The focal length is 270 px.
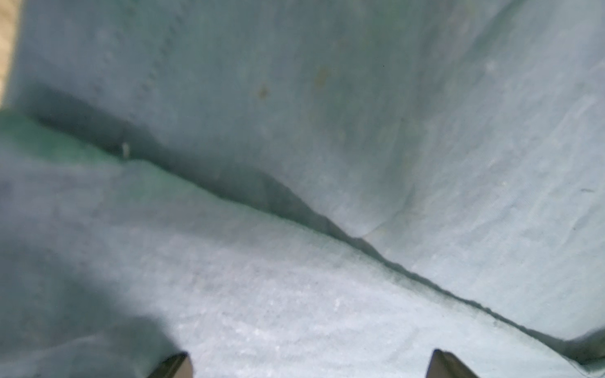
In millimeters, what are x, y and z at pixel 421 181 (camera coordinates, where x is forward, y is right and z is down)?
(98, 43, -2)

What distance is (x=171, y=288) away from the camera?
0.270ft

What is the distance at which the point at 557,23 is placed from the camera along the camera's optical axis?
8.6 centimetres

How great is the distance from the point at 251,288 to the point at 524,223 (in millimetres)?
127

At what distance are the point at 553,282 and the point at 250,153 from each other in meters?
0.203

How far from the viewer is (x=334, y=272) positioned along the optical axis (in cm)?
9.8

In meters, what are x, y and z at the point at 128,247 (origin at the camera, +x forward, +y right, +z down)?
(0.077, -0.048, 0.016)

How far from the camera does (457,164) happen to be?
0.325ft

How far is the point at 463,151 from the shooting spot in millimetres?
97

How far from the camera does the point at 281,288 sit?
0.094 m

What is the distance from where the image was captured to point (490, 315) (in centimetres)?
15.4

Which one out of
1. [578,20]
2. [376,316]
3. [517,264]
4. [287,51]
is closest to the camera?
[287,51]

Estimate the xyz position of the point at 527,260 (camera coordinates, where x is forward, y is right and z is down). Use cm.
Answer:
(14.1, 12.0, 3.6)

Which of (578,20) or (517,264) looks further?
(517,264)

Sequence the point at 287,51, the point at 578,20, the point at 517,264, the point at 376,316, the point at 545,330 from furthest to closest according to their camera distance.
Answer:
the point at 545,330 → the point at 517,264 → the point at 376,316 → the point at 578,20 → the point at 287,51

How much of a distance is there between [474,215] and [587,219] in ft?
0.285

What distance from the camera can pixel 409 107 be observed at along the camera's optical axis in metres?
0.083

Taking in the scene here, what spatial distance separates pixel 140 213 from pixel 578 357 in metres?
0.420

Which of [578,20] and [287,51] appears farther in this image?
[578,20]

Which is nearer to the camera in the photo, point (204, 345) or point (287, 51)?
point (287, 51)

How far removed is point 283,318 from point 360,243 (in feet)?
0.127

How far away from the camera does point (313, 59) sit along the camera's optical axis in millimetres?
69

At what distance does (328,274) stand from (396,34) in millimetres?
72
